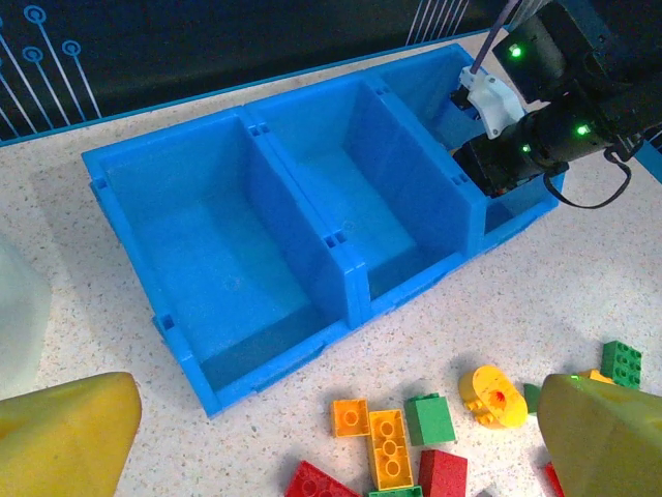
- the surface at <159, 311> → the surface at <159, 241> length: 0.162m
- distance from camera to the surface at <118, 21>: 0.436m
- depth to the surface at <159, 241>: 0.431m
- farther target (the surface at <159, 311>, the surface at <230, 376>): The surface at <230, 376>
- which farther the surface at <550, 58> or the surface at <369, 246>: The surface at <369, 246>
